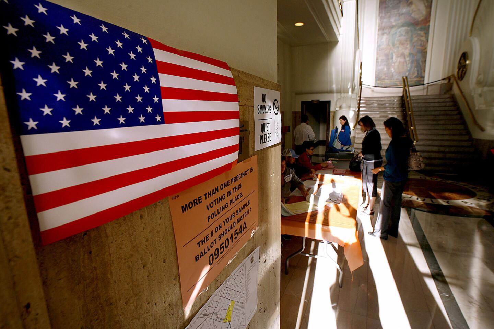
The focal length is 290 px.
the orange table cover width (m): 0.76
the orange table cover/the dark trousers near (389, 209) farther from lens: dark trousers
